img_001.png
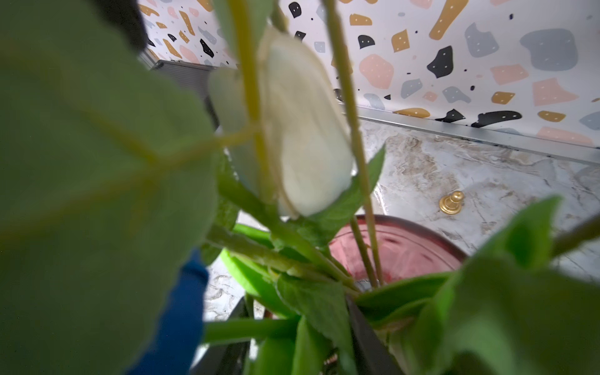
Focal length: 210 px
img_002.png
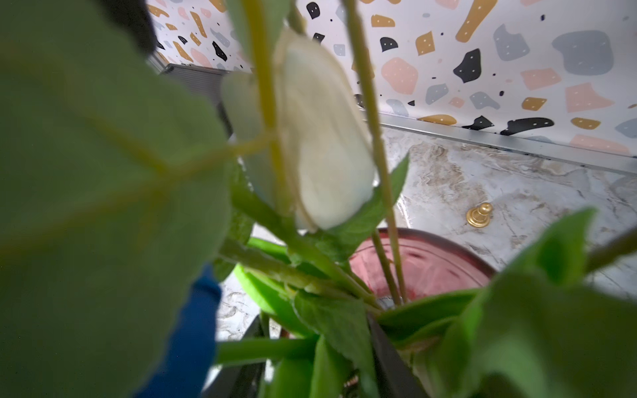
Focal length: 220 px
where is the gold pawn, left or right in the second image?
right
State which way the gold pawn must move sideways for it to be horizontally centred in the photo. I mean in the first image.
left
